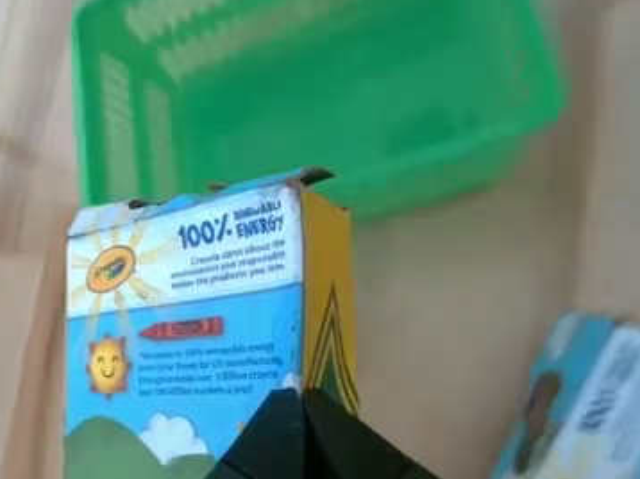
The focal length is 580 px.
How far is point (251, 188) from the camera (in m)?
0.117
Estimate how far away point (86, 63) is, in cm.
21.9
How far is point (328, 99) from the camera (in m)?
0.237
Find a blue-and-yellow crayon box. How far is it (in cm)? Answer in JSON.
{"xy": [210, 306], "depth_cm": 12.0}
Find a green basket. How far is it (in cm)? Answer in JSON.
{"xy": [392, 88], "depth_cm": 22.6}
